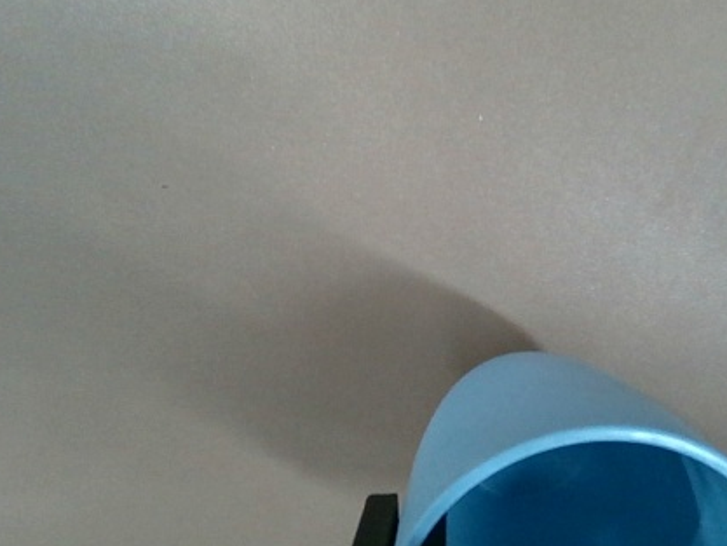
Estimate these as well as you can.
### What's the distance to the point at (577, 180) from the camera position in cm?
21.3 cm

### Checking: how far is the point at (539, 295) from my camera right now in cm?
22.0 cm

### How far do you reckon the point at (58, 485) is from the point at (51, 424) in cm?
2.2 cm

